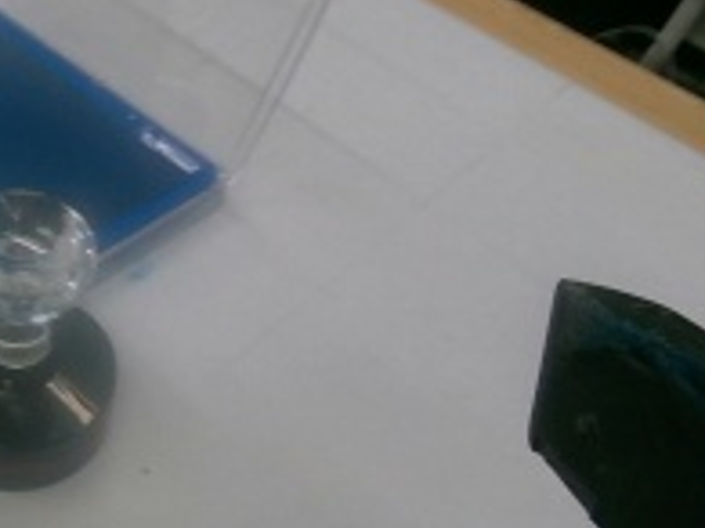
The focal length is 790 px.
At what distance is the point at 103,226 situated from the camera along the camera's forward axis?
0.814ft

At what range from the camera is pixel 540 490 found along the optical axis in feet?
0.826

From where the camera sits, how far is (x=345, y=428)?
9.55 inches

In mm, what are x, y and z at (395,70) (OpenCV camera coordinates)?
(19, -94, 400)

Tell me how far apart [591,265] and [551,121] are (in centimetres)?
9.9

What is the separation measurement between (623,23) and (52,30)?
1696 millimetres

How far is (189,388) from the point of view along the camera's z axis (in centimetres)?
23.3

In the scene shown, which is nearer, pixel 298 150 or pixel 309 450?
pixel 309 450

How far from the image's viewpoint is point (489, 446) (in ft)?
0.841

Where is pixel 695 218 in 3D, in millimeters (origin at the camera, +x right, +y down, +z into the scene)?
(147, -19, 384)

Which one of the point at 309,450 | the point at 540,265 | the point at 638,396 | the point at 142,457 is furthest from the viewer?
the point at 540,265

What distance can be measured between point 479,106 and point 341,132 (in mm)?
81

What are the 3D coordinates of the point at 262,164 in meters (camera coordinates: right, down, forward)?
(-0.037, -0.040, 0.320)

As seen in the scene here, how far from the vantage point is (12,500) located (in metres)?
0.190

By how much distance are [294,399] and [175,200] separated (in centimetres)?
8.0

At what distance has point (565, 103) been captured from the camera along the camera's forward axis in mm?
425

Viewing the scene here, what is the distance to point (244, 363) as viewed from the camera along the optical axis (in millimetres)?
247

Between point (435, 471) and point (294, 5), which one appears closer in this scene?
point (435, 471)

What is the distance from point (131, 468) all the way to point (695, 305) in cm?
23.6

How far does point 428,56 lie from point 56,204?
28.3 centimetres

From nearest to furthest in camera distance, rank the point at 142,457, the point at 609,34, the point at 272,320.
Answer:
1. the point at 142,457
2. the point at 272,320
3. the point at 609,34

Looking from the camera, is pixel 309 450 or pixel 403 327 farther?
pixel 403 327

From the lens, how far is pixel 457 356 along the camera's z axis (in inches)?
10.98
